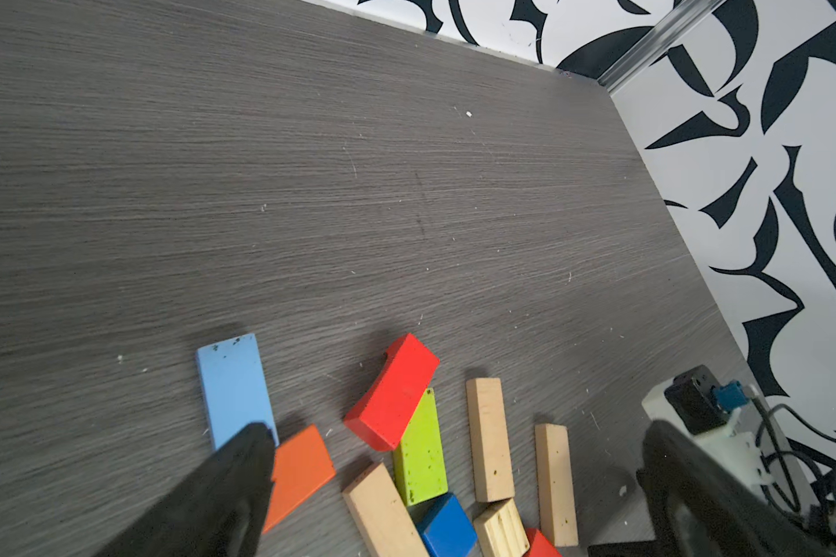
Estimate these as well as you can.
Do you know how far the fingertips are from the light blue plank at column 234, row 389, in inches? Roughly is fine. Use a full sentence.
The straight-line distance between the gripper tips and the light blue plank at column 234, row 389 is 7 in.

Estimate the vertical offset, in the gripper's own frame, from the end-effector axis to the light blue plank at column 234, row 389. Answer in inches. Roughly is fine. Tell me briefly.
It's 3 in down in the gripper's frame.

